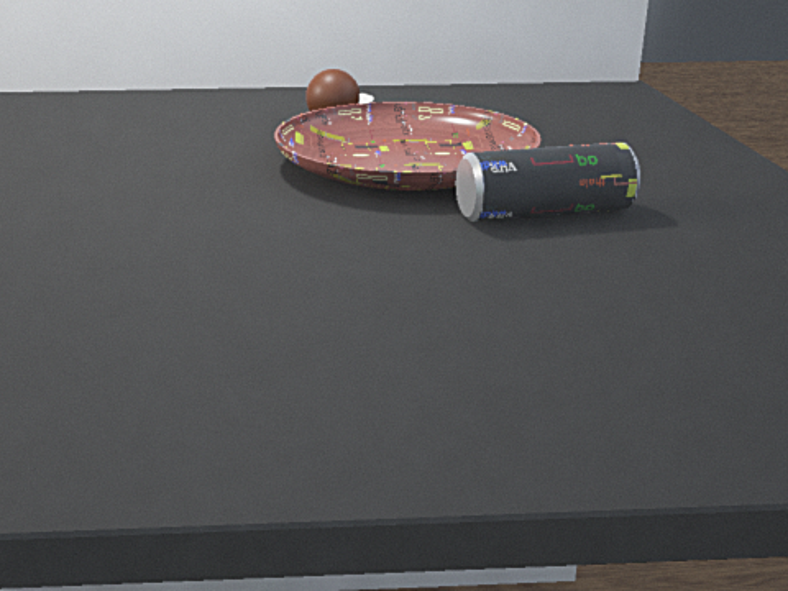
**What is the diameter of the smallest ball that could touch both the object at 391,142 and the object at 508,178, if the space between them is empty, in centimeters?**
0.5

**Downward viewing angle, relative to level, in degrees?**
24

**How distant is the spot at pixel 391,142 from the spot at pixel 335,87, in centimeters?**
8.9

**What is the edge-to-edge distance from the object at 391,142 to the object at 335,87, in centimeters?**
1.6

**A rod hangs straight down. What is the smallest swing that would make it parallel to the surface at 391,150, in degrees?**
90

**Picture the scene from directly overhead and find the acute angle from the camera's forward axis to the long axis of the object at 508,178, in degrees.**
73

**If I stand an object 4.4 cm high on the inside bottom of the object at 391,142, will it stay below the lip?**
no

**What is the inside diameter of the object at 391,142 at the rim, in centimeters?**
23.2

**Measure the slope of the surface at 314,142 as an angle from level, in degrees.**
25

